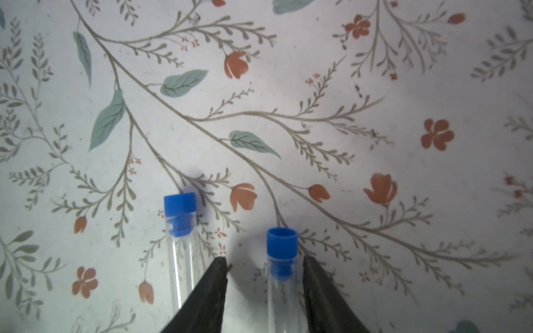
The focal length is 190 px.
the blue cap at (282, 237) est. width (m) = 0.014
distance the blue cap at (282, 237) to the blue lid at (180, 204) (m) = 0.054
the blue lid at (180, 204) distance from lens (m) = 0.096
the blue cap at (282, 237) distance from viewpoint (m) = 0.089
